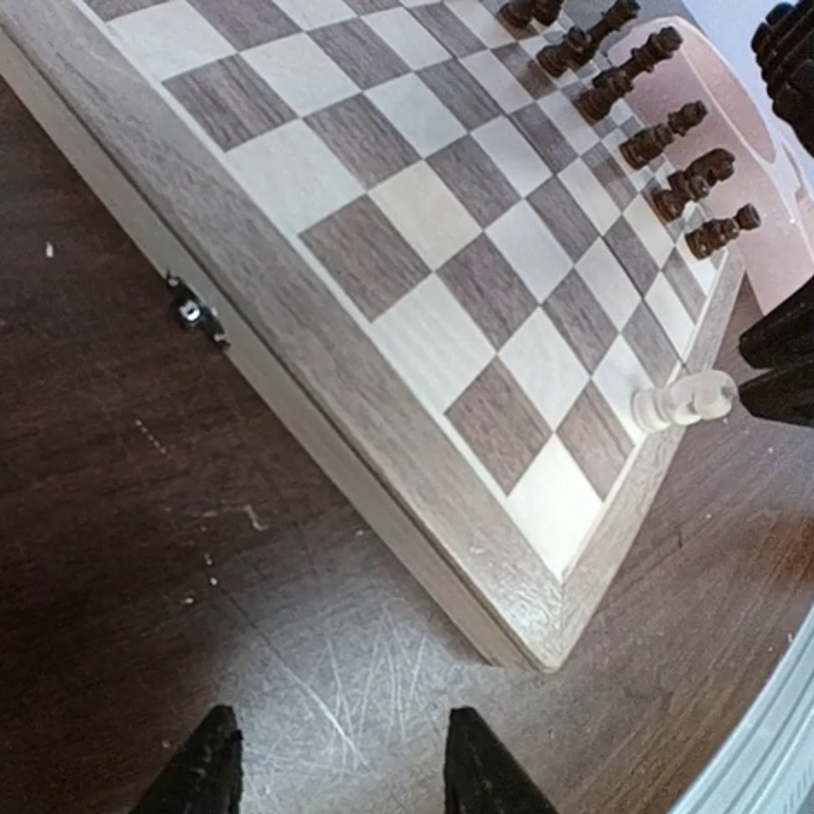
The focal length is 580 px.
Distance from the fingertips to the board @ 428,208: 0.146 m.
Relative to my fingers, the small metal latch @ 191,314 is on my left.
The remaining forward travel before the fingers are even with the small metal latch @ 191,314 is 0.086 m.
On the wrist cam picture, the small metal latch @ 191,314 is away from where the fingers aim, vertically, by 0.054 m up.
